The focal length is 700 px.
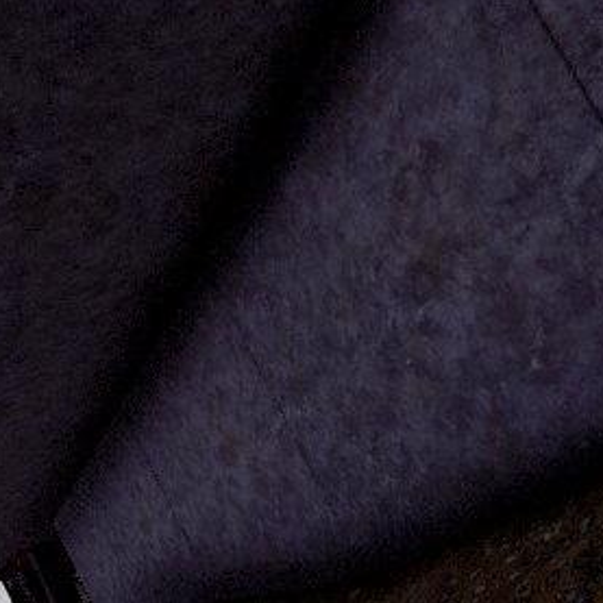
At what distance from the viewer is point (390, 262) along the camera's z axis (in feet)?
15.5

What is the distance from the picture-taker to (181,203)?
5.67 metres

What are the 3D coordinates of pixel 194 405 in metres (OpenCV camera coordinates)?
(-1.19, 1.23, 7.99)

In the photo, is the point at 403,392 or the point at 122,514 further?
the point at 122,514

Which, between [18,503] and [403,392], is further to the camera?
[18,503]

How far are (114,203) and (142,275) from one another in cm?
138

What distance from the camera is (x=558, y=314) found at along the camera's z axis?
3.73m

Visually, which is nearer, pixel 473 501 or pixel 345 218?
pixel 473 501

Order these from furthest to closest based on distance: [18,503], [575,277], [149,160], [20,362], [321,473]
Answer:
[18,503]
[20,362]
[321,473]
[149,160]
[575,277]

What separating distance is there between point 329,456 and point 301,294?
1.44m

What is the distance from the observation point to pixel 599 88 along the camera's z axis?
3.28 meters

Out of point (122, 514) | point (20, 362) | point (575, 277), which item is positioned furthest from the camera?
point (122, 514)

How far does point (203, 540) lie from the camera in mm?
9004

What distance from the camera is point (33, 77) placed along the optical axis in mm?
3821

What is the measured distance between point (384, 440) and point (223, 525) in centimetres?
381

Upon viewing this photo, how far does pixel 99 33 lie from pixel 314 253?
2189mm

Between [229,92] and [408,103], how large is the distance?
3.80 feet

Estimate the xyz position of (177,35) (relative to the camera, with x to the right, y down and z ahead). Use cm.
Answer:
(-63, -137, 403)

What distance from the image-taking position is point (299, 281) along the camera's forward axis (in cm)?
567

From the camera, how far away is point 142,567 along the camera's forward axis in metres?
11.6

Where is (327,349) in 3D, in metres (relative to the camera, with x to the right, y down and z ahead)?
(0.23, 0.41, 5.59)

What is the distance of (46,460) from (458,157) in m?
8.93

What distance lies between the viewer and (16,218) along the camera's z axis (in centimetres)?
483
